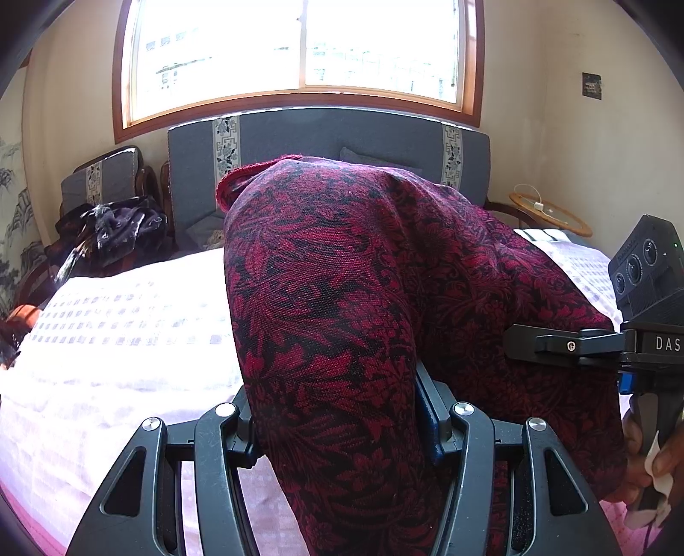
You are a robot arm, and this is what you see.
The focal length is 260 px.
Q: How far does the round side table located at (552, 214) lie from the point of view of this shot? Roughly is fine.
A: The camera is 99 cm from the round side table located at (552, 214).
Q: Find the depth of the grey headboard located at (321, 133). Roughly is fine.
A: Looks like 94 cm.
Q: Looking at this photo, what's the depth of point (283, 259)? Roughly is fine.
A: That's 9 cm.
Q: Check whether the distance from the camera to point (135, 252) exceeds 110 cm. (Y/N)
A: N.
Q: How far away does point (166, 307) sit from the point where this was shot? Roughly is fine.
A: Looks like 25 cm.
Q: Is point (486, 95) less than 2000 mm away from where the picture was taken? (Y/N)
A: Y.
